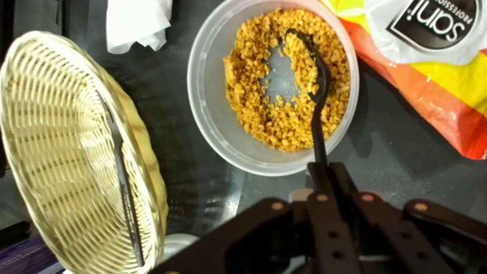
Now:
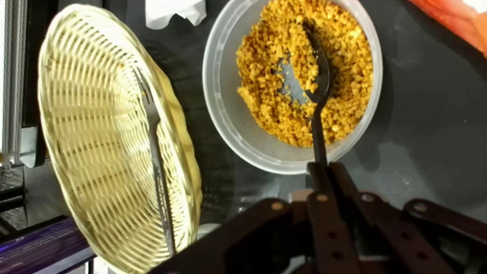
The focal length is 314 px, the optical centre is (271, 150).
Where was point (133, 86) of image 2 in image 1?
[97, 105]
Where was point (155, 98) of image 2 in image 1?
[118, 123]
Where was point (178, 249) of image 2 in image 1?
[146, 260]
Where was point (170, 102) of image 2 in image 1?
[132, 123]
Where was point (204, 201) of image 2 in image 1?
[170, 213]
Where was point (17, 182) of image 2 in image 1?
out of view
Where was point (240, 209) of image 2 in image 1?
[204, 219]
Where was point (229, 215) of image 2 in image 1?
[195, 225]
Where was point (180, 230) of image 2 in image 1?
[148, 241]
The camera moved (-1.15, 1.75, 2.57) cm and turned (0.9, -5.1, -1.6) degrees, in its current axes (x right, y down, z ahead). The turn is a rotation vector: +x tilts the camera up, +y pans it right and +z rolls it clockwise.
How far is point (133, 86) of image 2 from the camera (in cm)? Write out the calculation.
Match in image 1: (97, 105)
Lens distortion: small
Corrected for the turn = (97, 105) rotated by (-0.9, 5.1, 1.6) degrees = (133, 108)
Disparity in y = 108 - 86 = 22 px
Pixels from centre = 108 - 150 = -42 px
Depth = (focal length * move down - pixels from centre * move ahead) / disparity = (314 * 1.75 - (-42) * 2.57) / 22 = (549.5 - (-107.94)) / 22 = 657.44 / 22 = 29.9 cm
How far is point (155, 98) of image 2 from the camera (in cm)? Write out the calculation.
Match in image 1: (118, 123)
Lens distortion: small
Corrected for the turn = (118, 123) rotated by (-0.9, 5.1, 1.6) degrees = (152, 125)
Disparity in y = 125 - 98 = 27 px
Pixels from centre = 125 - 150 = -25 px
Depth = (focal length * move down - pixels from centre * move ahead) / disparity = (314 * 1.75 - (-25) * 2.57) / 27 = (549.5 - (-64.25)) / 27 = 613.75 / 27 = 22.7 cm
